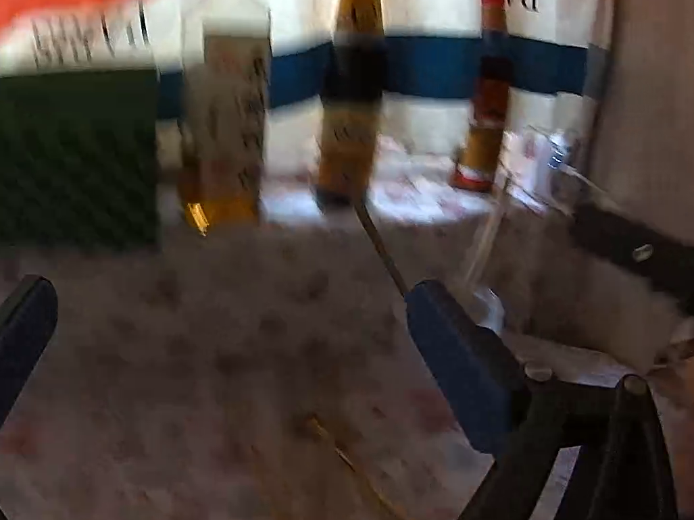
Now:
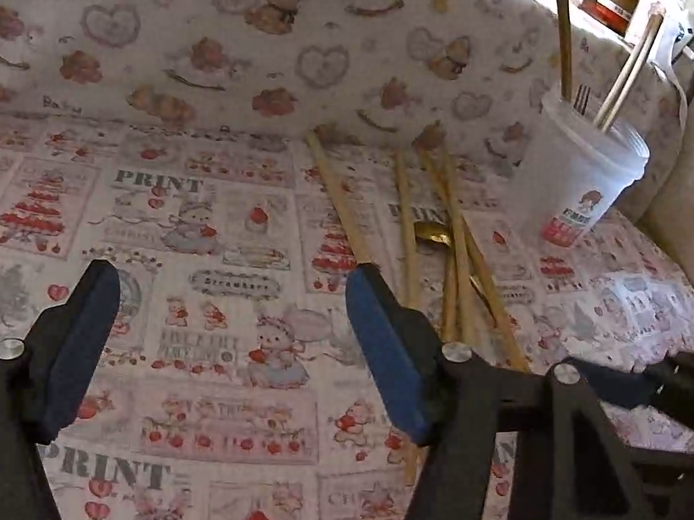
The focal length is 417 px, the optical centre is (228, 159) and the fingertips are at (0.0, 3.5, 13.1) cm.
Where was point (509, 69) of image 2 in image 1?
[367, 280]
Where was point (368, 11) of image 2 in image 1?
[234, 278]
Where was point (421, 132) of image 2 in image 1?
[304, 344]
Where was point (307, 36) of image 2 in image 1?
[191, 304]
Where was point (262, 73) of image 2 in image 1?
[164, 332]
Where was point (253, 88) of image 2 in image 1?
[160, 342]
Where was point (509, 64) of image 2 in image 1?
[366, 276]
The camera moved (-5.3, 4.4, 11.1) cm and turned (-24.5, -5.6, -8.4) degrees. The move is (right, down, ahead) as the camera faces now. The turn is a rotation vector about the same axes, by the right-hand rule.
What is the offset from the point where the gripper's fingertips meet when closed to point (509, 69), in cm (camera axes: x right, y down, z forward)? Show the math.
Match in image 1: (367, 280)
Lens distortion: too large to triangulate
Depth by eye ~ 25.8 cm
Right of the camera ~ 21.3 cm
Down from the camera ~ -6.8 cm
From the fingertips = (right, down, depth) - fingertips = (21.3, -6.8, 25.8) - (0.0, 3.5, 13.1) = (21.3, -10.3, 12.7) cm
Between the fingers? no
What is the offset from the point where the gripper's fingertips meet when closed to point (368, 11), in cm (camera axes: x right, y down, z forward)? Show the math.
Match in image 1: (234, 278)
Lens distortion: too large to triangulate
Depth by eye ~ 23.5 cm
Right of the camera ~ 8.6 cm
Down from the camera ~ -9.2 cm
From the fingertips = (right, down, depth) - fingertips = (8.6, -9.2, 23.5) - (0.0, 3.5, 13.1) = (8.6, -12.7, 10.4) cm
Between the fingers? no
